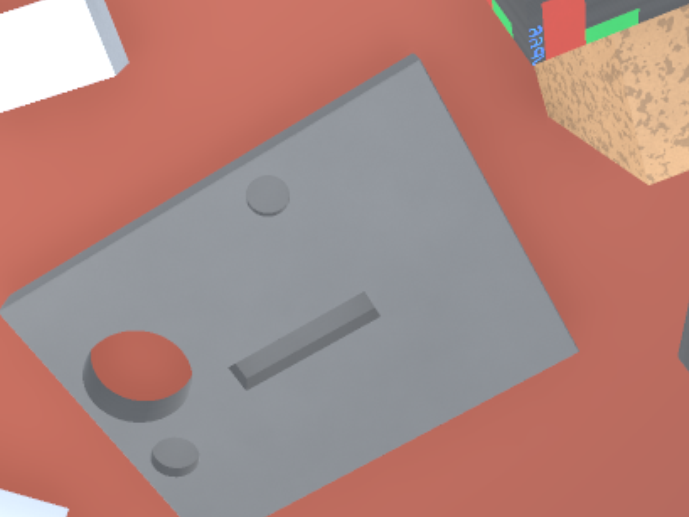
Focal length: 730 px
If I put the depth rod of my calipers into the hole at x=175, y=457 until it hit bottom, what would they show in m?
~0.005 m

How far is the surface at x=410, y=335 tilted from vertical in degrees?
~90°

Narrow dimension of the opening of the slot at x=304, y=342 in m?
~0.013 m

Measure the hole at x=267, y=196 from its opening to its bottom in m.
~0.003 m

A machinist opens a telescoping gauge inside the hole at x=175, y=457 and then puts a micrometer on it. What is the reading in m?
~0.019 m

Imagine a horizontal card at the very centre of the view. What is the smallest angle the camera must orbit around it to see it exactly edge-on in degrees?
~64°

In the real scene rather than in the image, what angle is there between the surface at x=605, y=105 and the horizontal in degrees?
~90°

